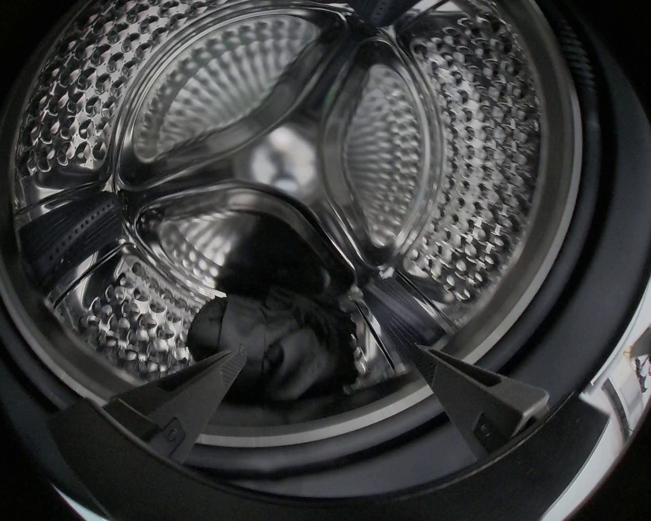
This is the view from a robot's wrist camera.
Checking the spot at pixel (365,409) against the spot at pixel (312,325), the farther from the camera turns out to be the spot at pixel (312,325).
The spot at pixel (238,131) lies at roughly 15.7 centimeters from the camera.
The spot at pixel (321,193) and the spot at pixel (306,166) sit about 4.0 centimeters from each other.
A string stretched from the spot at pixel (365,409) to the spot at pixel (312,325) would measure 11.3 centimeters.
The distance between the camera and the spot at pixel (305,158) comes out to 19.2 centimeters.
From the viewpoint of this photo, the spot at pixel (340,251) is 27.7 centimeters away.
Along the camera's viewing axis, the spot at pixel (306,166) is 19.8 centimeters out.
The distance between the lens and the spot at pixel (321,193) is 22.0 centimeters.
